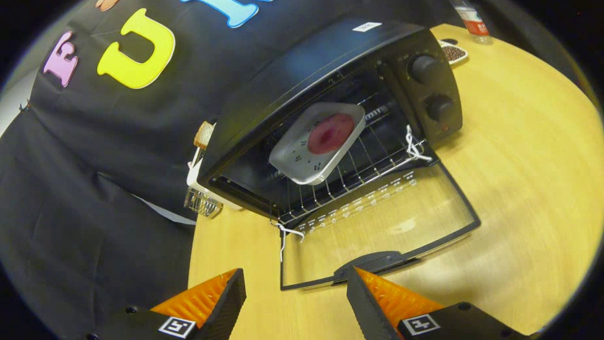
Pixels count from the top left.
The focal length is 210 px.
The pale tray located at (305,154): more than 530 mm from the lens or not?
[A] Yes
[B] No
B
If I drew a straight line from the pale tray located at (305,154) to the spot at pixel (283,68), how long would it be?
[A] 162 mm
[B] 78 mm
A
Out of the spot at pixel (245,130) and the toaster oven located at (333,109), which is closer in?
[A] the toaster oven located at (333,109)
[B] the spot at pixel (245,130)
B
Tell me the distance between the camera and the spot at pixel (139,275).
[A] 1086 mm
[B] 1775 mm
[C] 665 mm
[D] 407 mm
D
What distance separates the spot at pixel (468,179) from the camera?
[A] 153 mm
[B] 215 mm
B
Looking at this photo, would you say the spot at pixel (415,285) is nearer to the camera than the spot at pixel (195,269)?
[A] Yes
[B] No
A
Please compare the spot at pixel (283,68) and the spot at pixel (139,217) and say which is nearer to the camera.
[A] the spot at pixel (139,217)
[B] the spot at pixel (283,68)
B
